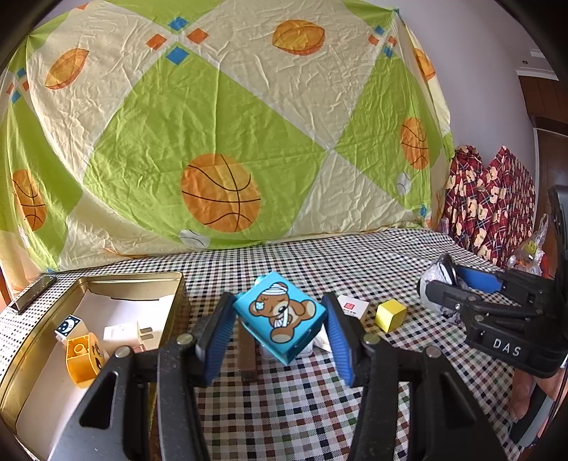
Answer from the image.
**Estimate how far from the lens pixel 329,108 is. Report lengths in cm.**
40.1

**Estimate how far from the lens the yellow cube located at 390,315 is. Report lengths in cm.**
20.9

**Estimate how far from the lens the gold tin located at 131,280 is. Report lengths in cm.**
26.1

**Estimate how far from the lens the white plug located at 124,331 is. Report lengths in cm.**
18.0

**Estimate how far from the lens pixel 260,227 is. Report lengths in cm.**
44.4

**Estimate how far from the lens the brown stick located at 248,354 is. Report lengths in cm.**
17.6

